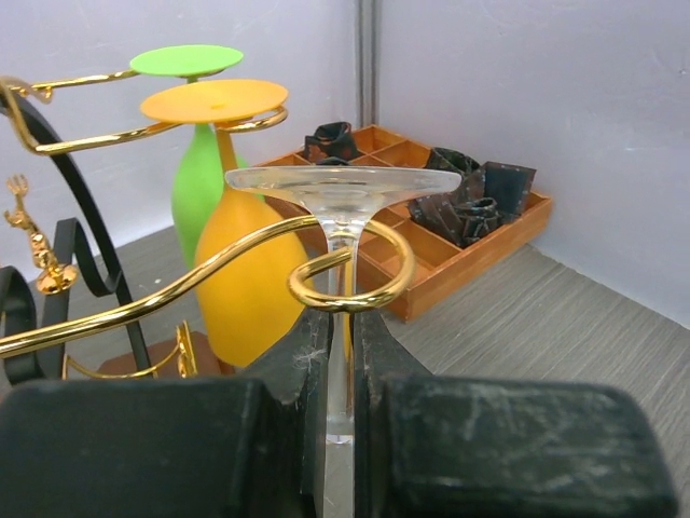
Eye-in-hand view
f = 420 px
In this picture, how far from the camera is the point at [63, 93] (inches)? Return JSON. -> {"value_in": 18.7}
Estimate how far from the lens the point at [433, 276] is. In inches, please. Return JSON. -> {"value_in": 16.9}
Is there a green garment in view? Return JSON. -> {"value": false}
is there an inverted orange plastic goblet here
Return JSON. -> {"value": true}
